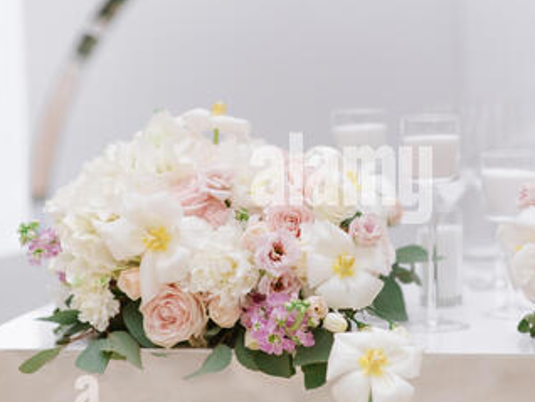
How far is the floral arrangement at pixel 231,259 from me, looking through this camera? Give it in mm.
1239 mm
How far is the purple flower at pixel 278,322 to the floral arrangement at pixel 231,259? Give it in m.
0.083 m
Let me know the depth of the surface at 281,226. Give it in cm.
126.4 cm
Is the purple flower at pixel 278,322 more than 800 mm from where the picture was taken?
Yes
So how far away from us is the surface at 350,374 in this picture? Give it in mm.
1191 mm
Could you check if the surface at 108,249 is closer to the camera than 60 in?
Yes
